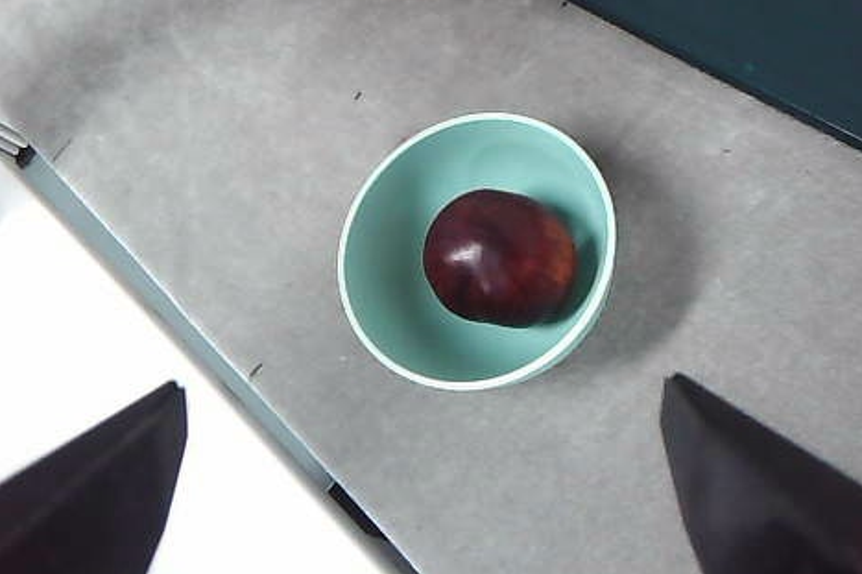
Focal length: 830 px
**What's the approach distance from the fingertips to the bowl at <375, 244>?**
Around 9.2 inches forward.

**The bowl at <375, 244> — left of the gripper or not?**
Yes

